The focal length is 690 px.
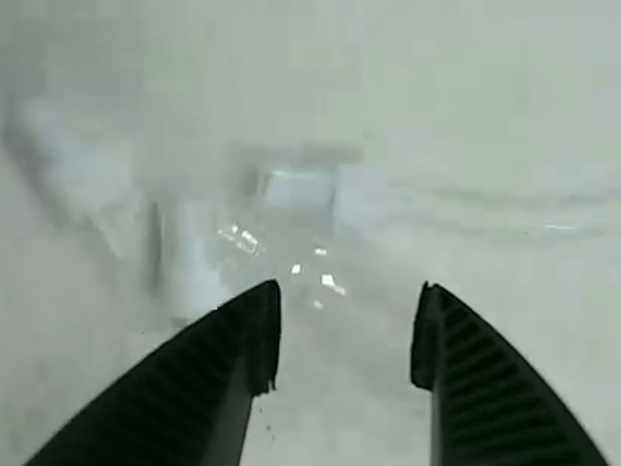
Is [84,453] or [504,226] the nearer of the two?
[84,453]

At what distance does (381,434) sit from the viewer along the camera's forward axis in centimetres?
25.9

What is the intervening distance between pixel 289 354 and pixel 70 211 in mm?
92

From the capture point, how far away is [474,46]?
9.66 inches

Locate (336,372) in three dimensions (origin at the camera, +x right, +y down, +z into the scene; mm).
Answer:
(9, 51, 254)

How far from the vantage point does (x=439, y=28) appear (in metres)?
0.243

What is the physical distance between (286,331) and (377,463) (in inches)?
2.45

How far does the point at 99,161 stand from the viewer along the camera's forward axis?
9.21 inches

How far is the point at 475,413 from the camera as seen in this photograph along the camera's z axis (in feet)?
0.335

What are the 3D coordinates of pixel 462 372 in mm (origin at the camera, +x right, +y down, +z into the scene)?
(25, 23, 112)

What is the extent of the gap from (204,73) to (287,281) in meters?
0.078

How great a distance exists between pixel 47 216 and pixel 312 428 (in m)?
0.121

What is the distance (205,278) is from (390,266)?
6.7cm

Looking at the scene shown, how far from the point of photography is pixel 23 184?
0.232 m

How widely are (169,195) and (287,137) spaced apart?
0.046 m

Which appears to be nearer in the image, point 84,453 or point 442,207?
point 84,453

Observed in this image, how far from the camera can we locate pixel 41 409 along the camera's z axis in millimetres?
244

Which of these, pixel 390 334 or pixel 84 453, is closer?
pixel 84 453

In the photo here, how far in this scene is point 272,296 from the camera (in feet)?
0.456

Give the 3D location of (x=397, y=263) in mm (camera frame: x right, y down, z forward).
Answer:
(32, 11, 251)

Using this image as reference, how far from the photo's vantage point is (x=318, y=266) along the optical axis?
0.813 feet
